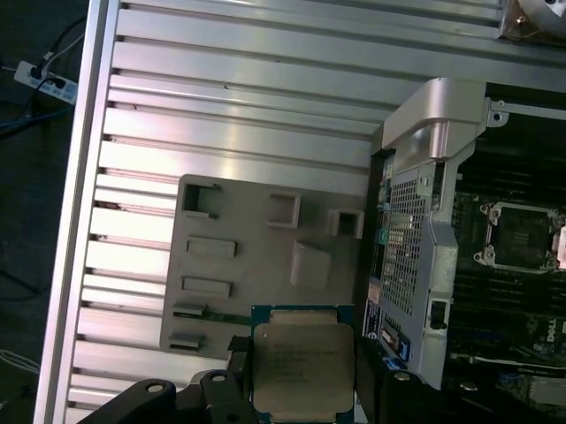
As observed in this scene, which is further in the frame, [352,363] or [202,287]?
[202,287]

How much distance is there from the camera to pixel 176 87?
1.349 feet

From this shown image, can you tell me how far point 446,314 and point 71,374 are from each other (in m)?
0.418

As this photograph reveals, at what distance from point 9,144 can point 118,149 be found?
1091 mm

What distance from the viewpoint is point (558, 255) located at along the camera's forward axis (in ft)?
1.275

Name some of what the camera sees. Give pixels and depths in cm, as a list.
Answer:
- grey tray (257, 266): 40.2 cm
- cpu (302, 375): 14.2 cm
- slatted table (240, 98): 41.2 cm
- socket (522, 231): 39.4 cm

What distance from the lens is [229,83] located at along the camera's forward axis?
0.412 metres

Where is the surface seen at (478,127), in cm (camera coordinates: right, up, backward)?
(14.0, 6.3, -24.7)

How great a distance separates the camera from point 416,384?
10.5 centimetres

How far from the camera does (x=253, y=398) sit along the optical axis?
0.469 feet

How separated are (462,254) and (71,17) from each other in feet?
4.754

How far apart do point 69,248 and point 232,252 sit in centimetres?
19.5

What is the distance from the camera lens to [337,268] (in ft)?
1.326

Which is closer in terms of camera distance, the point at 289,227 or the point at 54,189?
the point at 289,227

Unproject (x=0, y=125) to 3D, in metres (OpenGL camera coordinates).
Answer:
(-0.908, 0.291, -1.111)

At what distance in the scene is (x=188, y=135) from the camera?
41.1 centimetres

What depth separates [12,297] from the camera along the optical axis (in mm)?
1201

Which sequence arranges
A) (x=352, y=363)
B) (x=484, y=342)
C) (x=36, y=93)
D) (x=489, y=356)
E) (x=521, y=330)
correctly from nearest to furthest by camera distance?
(x=352, y=363), (x=489, y=356), (x=484, y=342), (x=521, y=330), (x=36, y=93)
